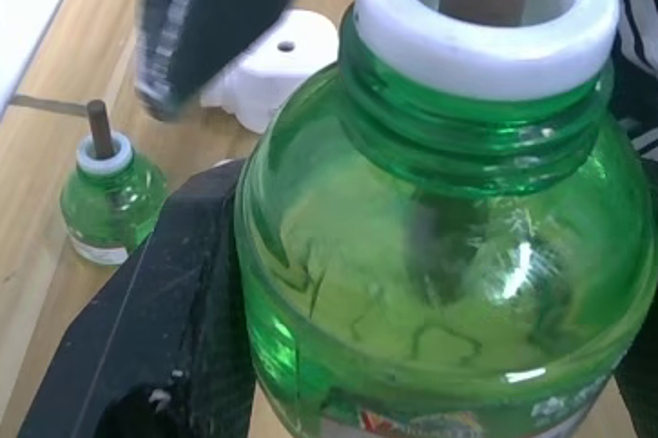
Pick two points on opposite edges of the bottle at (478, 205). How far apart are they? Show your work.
Actual size ≈ 4.0 cm
Endpoints: (236, 239), (643, 182)
Size in the image = √((643 − 236)² + (239 − 182)²) = 411 px
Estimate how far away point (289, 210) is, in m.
0.065
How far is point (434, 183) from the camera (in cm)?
6.0
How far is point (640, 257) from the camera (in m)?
0.066
